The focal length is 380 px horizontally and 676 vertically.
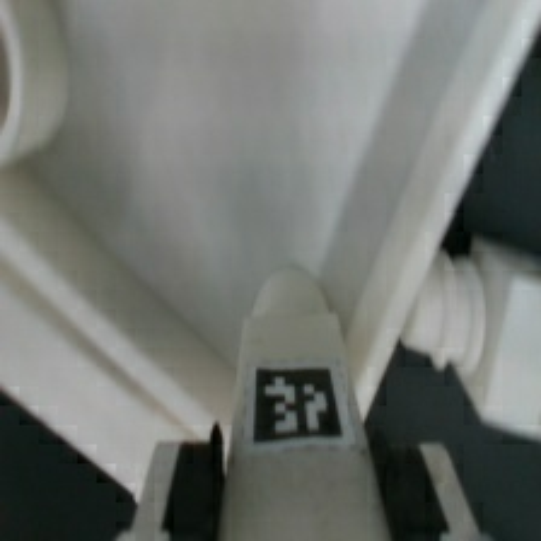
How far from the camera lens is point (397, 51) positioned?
0.442 feet

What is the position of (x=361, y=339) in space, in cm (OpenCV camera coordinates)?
(3.3, 1.6, 14.5)

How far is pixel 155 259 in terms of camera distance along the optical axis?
0.149 metres

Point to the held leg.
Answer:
(300,387)

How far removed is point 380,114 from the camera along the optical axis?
0.454ft

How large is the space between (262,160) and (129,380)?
0.210 feet

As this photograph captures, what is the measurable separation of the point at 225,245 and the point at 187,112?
0.102 feet

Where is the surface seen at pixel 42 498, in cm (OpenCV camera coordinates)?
(-10.6, 6.0, 17.5)

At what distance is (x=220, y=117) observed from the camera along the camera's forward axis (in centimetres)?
14.0

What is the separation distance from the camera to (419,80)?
136mm

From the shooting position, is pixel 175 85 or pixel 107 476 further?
pixel 107 476

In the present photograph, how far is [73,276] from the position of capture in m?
0.130

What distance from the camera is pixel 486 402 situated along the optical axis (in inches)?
5.17

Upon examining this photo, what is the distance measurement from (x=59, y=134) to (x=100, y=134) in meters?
0.015

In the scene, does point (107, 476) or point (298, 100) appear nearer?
point (298, 100)

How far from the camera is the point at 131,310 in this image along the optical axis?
13.8cm

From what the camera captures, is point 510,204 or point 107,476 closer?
point 510,204

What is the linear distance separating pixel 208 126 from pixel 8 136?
0.064 metres
